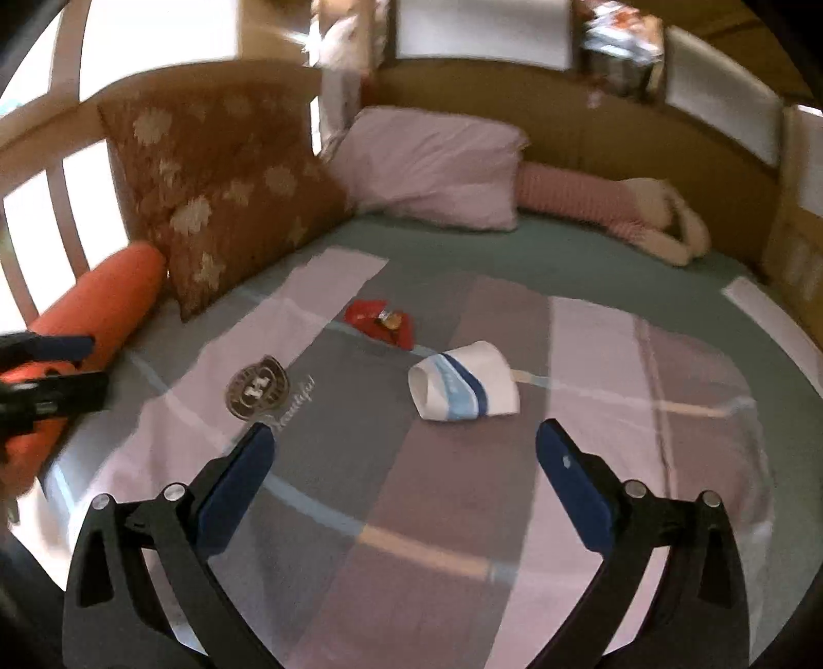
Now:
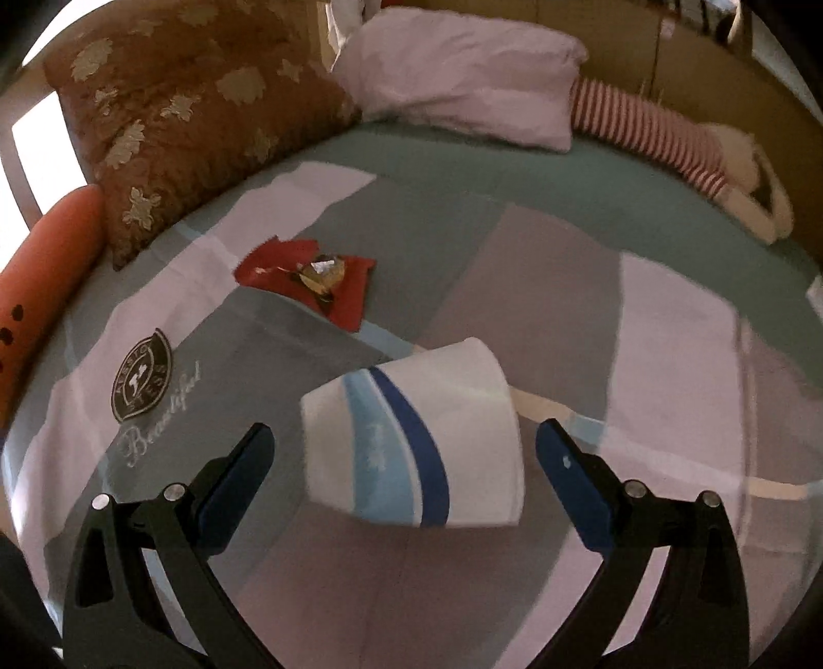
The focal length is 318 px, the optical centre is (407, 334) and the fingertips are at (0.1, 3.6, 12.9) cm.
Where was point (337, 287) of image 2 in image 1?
[400, 327]
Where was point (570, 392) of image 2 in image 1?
[531, 366]
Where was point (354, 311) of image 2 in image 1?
[407, 340]
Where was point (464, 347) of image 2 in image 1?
[477, 344]
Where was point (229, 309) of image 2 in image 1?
[319, 345]
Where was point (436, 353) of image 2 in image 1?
[462, 349]
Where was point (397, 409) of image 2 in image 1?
[457, 368]
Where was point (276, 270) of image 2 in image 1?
[367, 317]
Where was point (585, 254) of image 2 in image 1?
[528, 300]
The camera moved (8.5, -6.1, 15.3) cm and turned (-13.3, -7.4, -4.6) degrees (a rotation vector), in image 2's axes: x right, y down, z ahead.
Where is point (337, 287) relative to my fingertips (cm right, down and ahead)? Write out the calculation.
Same point in image 1: (400, 327)
Lens distortion: small
Without the rotation = (400, 327) rotated by (13.3, 7.4, 4.6) degrees = (445, 252)
Shift in x = 445 - 337 = 108 px
Pixels from centre = 445 - 407 = 38 px
Depth = (focal length · move right - pixels from centre · move ahead) / shift = (318 · 8.5 - 38 · 15.3) / 108 = (2703 - 581.4) / 108 = 2121.6 / 108 = 19.6 cm
Right of the camera = (x - centre x) · depth / focal length = (337 - 407) · 19.6 / 318 = -4.3 cm
Down from the camera = (y - centre y) · depth / focal length = (287 - 334) · 19.6 / 318 = -2.9 cm
From the fingertips = (right, down, depth) - fingertips = (-4.3, -2.9, 19.6) - (0.1, 3.6, 12.9) = (-4.4, -6.5, 6.7) cm
Between the fingers? no
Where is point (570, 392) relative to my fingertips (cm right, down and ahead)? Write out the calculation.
Same point in image 1: (531, 366)
Lens distortion: significant, but it mostly cancels in the depth
Without the rotation = (531, 366) rotated by (13.3, 7.4, 4.6) degrees = (581, 304)
Shift in y = 304 - 392 = -88 px
Pixels from centre = 304 - 334 = -30 px
Depth = (focal length · move down - pixels from centre · move ahead) / shift = (318 · (-6.1) - (-30) · 15.3) / (-88) = (-1939.8 - (-459)) / (-88) = -1480.8 / (-88) = 16.8 cm
Right of the camera ≈ 9.7 cm
Down from the camera ≈ 3.4 cm
From the fingertips = (right, down, depth) - fingertips = (9.7, 3.4, 16.8) - (0.1, 3.6, 12.9) = (9.6, -0.2, 3.9) cm
Between the fingers? no
